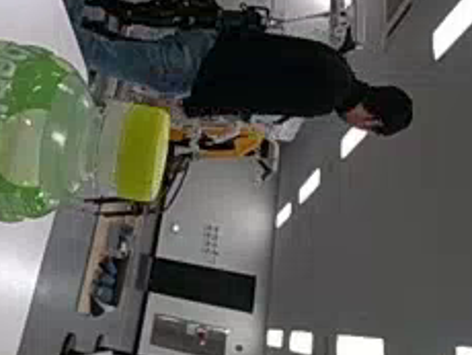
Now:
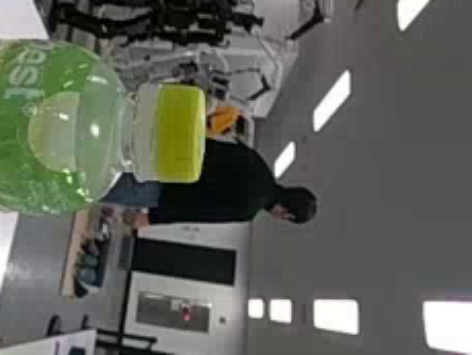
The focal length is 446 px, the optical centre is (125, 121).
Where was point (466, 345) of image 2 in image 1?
out of view
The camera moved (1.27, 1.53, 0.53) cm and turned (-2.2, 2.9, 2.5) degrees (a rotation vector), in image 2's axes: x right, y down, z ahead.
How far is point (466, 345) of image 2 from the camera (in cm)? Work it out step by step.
In image 1: out of view, so can't triangulate
Depth by eye ≈ 254.4 cm
